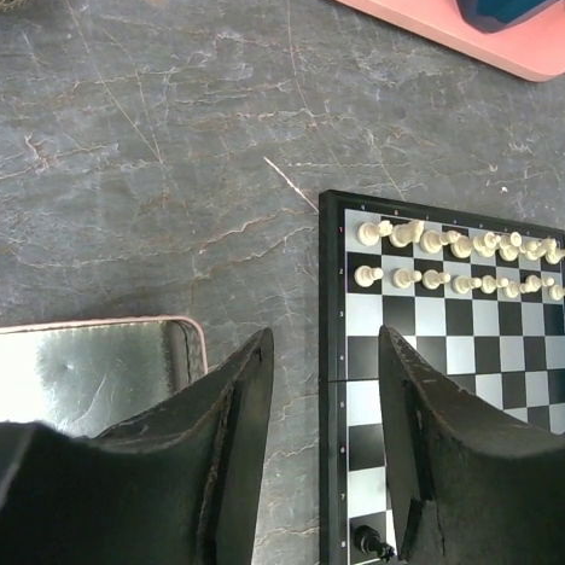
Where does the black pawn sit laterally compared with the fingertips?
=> Right 2.8 centimeters.
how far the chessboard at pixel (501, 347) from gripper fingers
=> 31.6 centimeters.
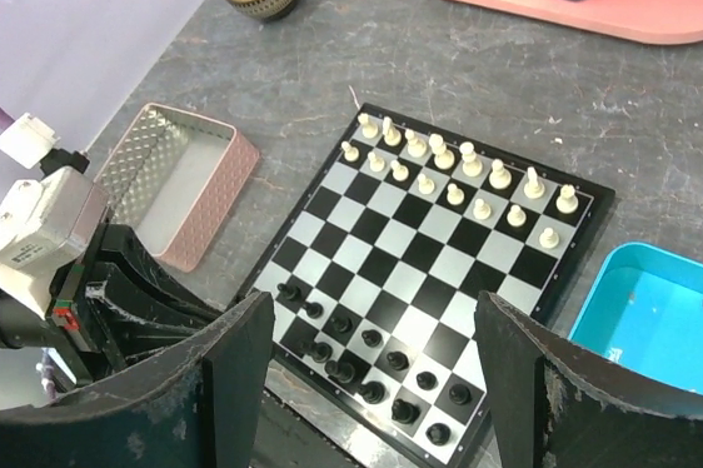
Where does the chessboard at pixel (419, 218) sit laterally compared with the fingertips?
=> Right 4.4 centimeters.
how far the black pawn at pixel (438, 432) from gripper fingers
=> 27.5 centimeters.
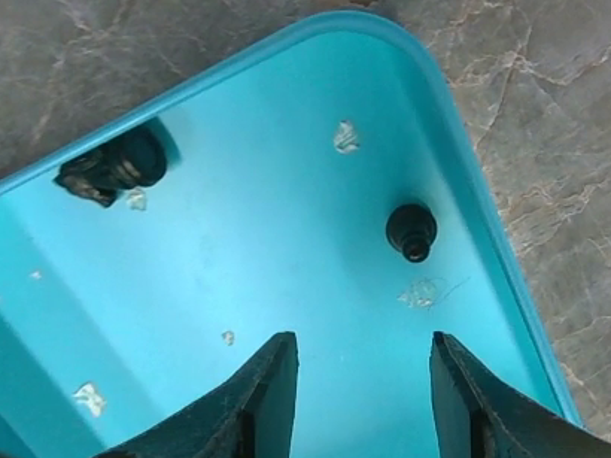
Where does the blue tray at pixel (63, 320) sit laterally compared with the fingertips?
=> Left 10.0 centimeters.
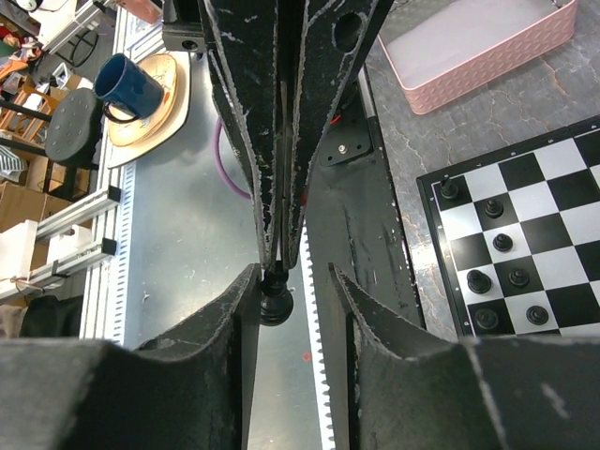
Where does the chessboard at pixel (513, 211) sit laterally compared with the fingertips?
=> Right 20.2 centimeters.
